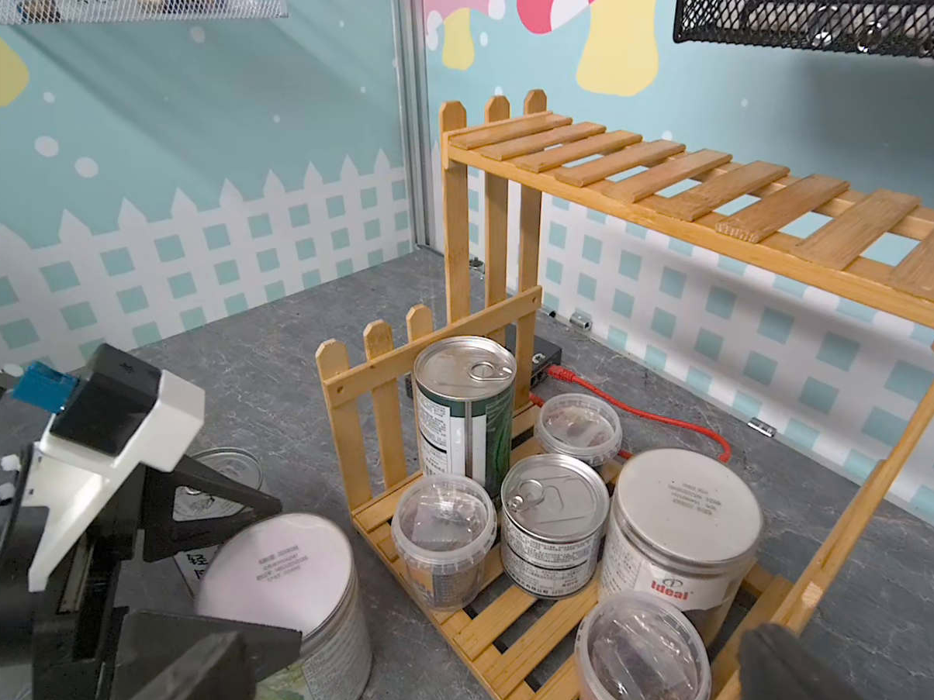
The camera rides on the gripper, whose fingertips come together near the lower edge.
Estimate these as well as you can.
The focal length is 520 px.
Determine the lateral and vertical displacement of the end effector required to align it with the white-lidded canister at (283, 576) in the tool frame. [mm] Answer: Left: 121 mm / down: 140 mm.
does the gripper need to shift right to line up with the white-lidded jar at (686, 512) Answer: Yes.
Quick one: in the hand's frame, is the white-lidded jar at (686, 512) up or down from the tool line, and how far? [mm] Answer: Down: 118 mm.
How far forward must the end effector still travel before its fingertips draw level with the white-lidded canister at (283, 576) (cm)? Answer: 15.5 cm.
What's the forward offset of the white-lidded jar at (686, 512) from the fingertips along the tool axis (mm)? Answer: 182 mm.
